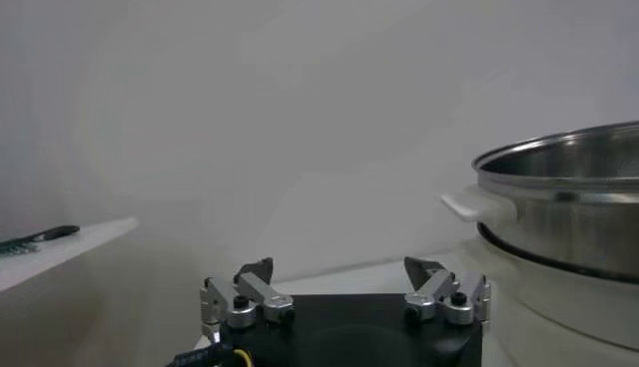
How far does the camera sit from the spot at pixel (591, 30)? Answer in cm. 58.1 cm
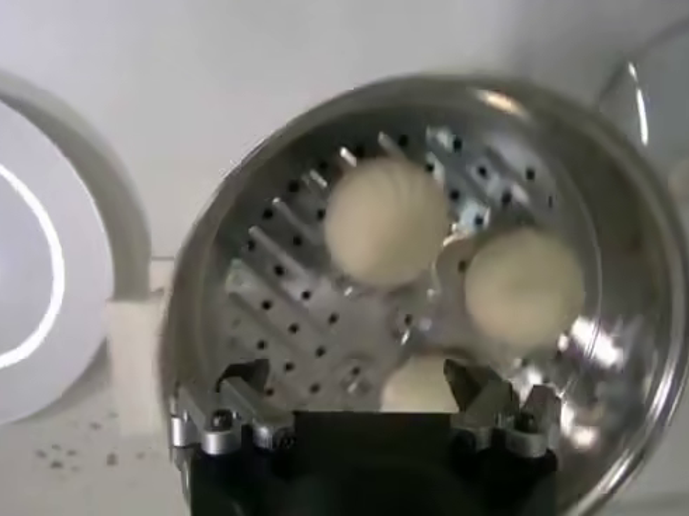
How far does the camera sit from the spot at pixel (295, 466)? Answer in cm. 13.7 cm
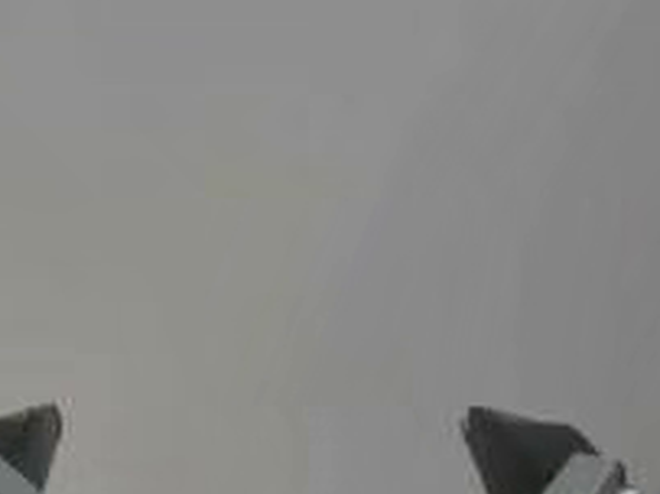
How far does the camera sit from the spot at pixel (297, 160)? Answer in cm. 56.6 cm
